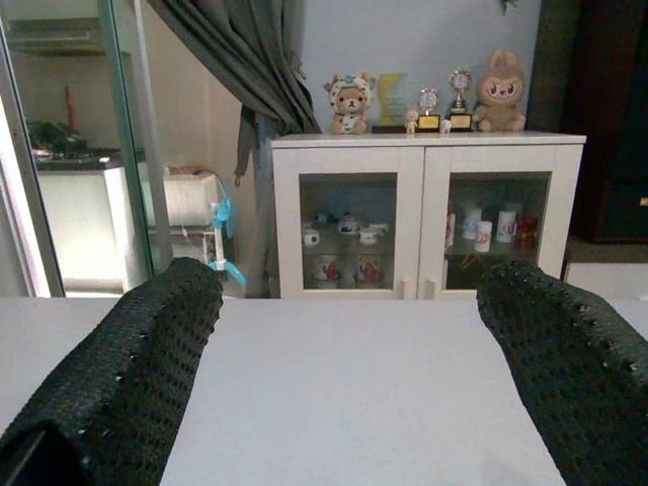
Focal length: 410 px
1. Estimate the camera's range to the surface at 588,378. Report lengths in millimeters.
68
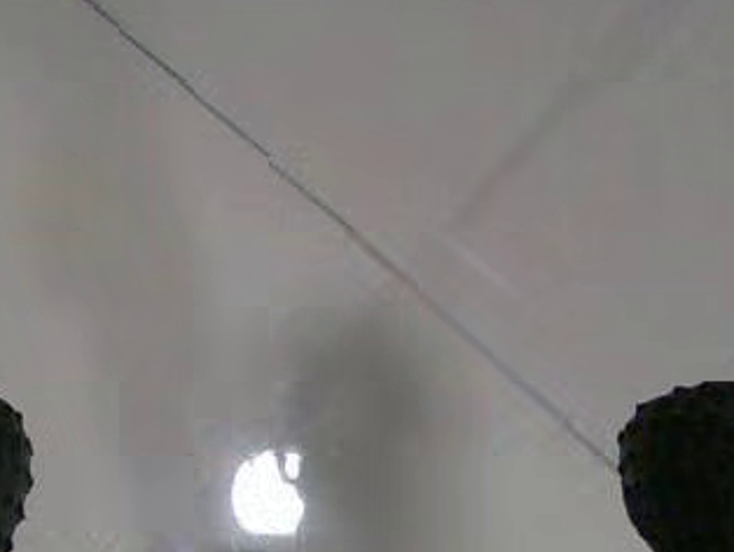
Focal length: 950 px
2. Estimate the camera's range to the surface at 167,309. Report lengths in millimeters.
632
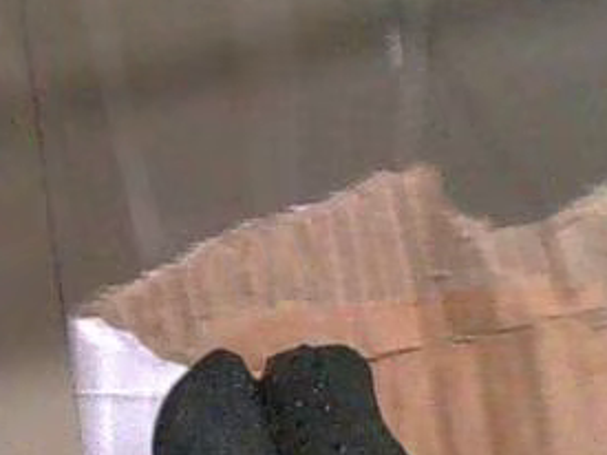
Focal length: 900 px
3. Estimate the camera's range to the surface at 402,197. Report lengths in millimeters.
136
